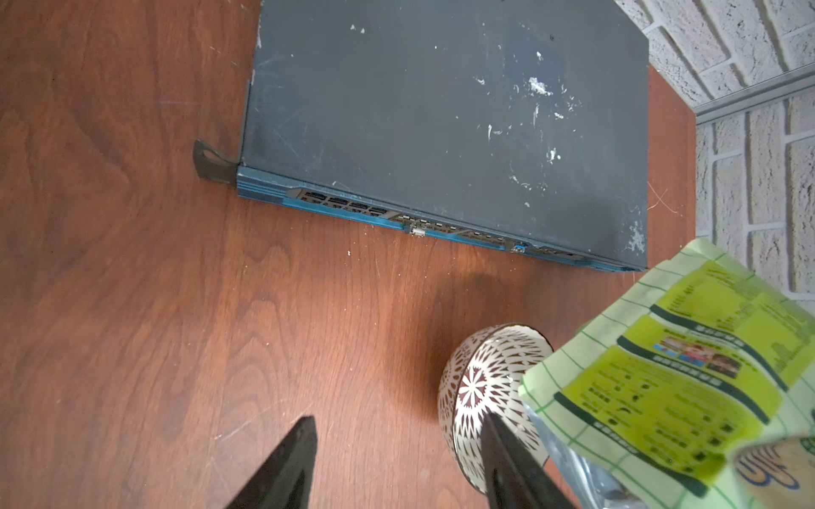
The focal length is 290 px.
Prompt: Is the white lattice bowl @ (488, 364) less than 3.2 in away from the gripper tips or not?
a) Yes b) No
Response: b

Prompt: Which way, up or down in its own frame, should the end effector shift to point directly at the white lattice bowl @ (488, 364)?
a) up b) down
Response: b

